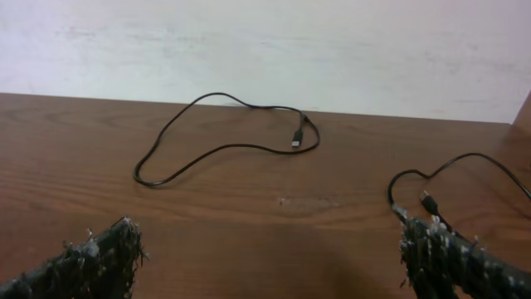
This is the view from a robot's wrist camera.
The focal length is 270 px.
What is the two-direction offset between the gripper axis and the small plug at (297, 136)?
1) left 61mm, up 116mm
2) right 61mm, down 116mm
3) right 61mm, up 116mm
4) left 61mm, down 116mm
2
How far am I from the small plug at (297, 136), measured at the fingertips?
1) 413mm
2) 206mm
1
